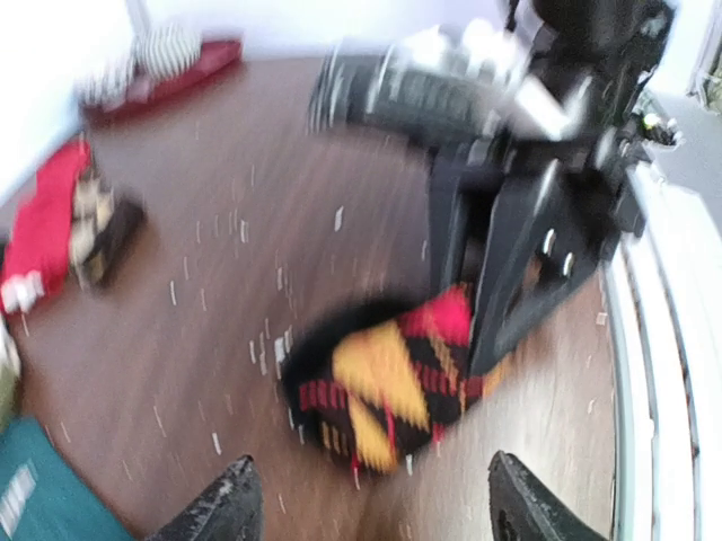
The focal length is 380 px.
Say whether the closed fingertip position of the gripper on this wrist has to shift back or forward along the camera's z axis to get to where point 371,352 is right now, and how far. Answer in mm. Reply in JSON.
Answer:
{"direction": "forward", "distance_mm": 52}

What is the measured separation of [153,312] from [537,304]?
0.225 meters

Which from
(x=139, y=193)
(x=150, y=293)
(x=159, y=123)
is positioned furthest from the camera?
(x=159, y=123)

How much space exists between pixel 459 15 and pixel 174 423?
57.7 cm

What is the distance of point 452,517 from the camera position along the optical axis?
143mm

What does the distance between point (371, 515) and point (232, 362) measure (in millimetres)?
109

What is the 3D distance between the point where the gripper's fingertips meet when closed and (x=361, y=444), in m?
0.036

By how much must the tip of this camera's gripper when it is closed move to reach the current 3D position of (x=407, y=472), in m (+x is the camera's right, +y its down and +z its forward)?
(0.016, 0.035, 0.064)

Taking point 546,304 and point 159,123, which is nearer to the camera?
point 546,304

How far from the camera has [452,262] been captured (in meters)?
0.165

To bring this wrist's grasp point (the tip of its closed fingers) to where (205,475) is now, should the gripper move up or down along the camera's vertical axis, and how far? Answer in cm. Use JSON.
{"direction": "down", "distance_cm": 4.3}

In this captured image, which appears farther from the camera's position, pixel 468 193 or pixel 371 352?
pixel 468 193

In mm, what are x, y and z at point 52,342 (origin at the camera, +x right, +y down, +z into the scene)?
(-233, 44, 207)

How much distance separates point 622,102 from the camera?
5.74 inches

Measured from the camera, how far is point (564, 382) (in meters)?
0.178

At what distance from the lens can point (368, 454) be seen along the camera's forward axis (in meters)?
0.130

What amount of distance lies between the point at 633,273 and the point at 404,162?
19.5 cm

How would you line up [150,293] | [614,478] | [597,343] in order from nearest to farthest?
[614,478] < [597,343] < [150,293]

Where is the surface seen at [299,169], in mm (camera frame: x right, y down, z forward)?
(-59, -92, 301)

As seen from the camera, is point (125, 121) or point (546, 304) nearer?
point (546, 304)

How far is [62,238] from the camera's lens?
0.250m

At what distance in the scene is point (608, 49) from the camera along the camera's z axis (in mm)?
124

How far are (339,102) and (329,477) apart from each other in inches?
6.04

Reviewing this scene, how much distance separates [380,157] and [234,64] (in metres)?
0.370

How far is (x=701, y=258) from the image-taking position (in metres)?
0.217

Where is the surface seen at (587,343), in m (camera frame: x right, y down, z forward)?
(0.123, 0.035, 0.190)

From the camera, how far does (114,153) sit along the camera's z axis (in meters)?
0.364
